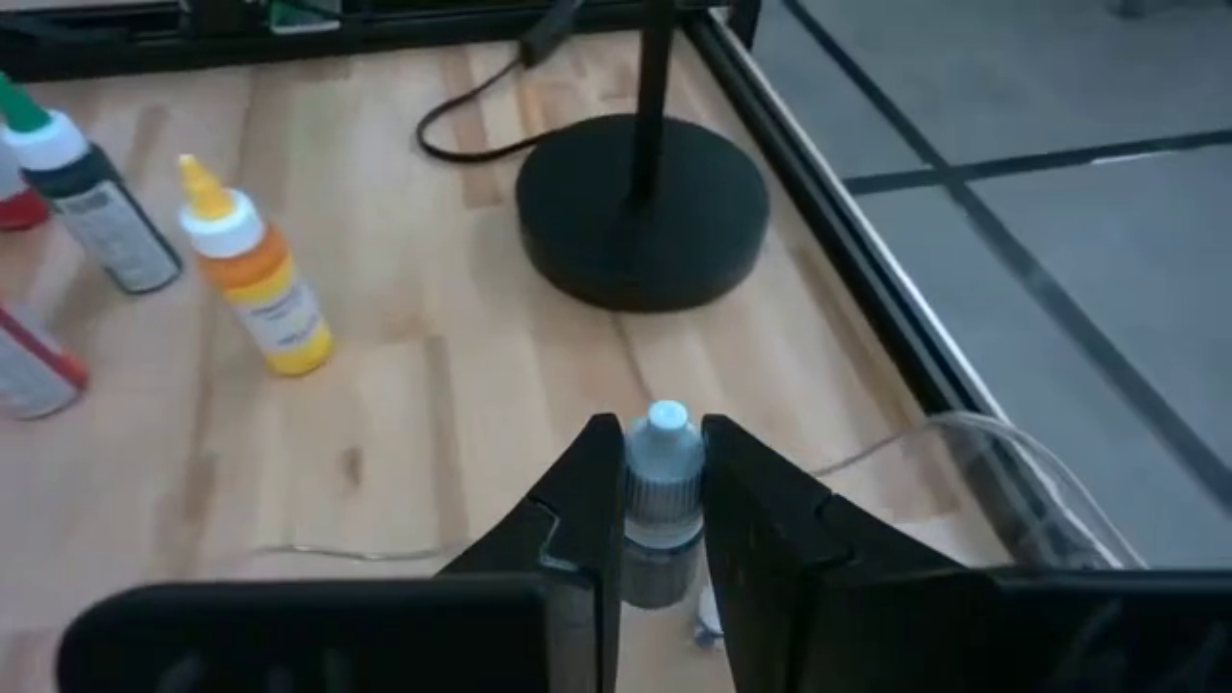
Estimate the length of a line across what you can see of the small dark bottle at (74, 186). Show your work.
Real size: about 3.3 cm
Endpoints: (50, 206), (108, 159)
Size in the image = sqrt((108 - 50)^2 + (206 - 159)^2) = 75 px
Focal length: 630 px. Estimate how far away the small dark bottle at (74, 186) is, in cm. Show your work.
Distance from the camera = focal length * real size / size in the image = 630 * 3.3 / 75 = 27.7 cm
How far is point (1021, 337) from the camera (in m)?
1.461
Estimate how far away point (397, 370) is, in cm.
31.9
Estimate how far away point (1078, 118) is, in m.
2.007
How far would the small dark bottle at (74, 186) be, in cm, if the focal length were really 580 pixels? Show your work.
Distance from the camera = focal length * real size / size in the image = 580 * 3.3 / 75 = 25.5 cm
